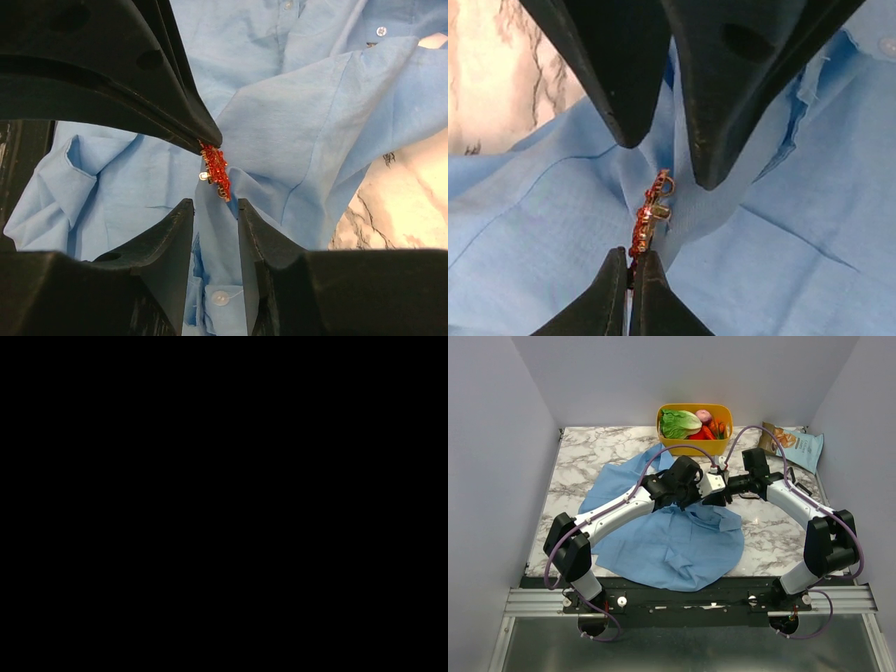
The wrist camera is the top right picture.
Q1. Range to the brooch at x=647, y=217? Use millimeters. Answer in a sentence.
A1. From where the picture was taken, the brooch at x=647, y=217 is about 136 millimeters away.

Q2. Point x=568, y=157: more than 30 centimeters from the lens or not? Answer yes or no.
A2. No.

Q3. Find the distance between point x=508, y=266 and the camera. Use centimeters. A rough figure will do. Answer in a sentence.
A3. From where the picture was taken, point x=508, y=266 is about 20 centimeters away.

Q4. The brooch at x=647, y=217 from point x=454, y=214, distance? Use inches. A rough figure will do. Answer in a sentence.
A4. The direct distance between the brooch at x=647, y=217 and point x=454, y=214 works out to 5 inches.

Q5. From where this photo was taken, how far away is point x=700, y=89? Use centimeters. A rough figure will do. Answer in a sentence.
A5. The z-distance from the camera to point x=700, y=89 is 9 centimeters.

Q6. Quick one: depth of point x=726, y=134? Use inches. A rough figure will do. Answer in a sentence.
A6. Point x=726, y=134 has a depth from the camera of 4 inches.

